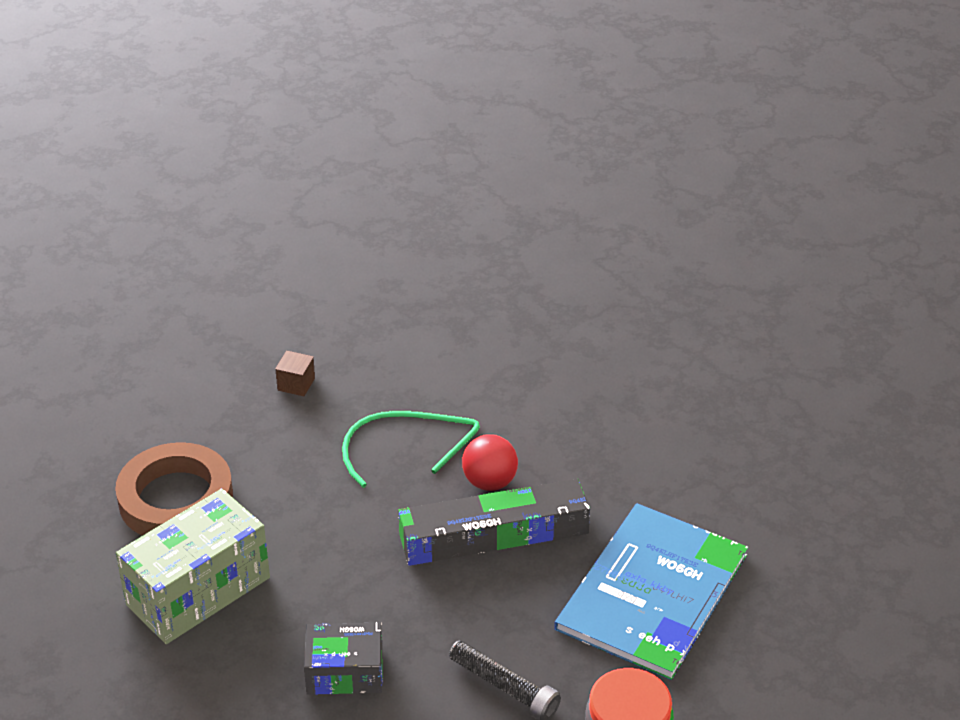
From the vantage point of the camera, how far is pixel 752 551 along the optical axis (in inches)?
67.09

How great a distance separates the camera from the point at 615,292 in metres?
2.01

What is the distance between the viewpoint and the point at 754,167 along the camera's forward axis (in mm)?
2202

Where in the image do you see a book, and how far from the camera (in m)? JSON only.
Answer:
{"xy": [652, 590], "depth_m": 1.649}

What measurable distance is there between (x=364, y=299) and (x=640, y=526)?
473 millimetres

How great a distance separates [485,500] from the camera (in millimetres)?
1704

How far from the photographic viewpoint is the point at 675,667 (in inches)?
62.21

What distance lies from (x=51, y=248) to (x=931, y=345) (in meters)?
1.04

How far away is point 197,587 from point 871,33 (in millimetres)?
1359

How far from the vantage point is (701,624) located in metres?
1.62

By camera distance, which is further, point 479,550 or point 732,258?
point 732,258

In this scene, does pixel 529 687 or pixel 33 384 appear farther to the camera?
pixel 33 384

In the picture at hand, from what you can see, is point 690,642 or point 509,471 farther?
point 509,471

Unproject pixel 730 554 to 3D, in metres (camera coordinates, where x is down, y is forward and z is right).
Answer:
(0.190, 1.684, 0.244)

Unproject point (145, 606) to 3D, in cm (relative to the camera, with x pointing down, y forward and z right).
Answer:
(22.9, 160.7, -31.1)

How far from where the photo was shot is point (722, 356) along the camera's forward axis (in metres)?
1.93

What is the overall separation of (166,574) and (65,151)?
83.3 cm

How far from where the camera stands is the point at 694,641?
1.62 meters
